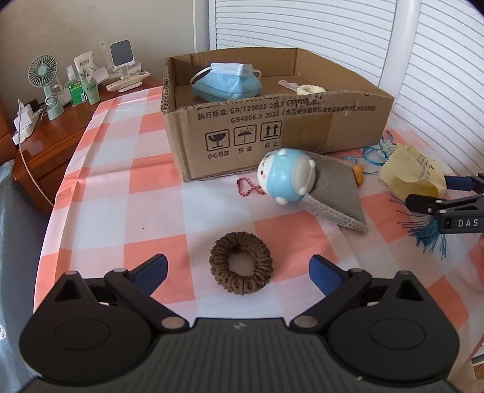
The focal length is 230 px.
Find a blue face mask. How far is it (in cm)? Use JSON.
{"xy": [227, 81], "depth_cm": 24.8}
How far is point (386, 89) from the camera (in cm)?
35.6
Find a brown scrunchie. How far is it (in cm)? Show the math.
Position in the image: (234, 242)
Edge pixels: (215, 279), (266, 246)
Span in pixels = √((266 - 215)² + (279 - 246)²) = 61 px
Physical span ≈ 4.1 cm
Depth = focal length × physical span / span in pixels = 230 × 4.1 / 61 = 15.5 cm
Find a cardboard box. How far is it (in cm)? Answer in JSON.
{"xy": [212, 138], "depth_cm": 17.8}
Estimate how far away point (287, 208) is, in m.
0.19
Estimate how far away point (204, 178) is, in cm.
21.0
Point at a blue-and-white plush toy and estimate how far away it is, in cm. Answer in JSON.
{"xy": [286, 173], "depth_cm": 16.7}
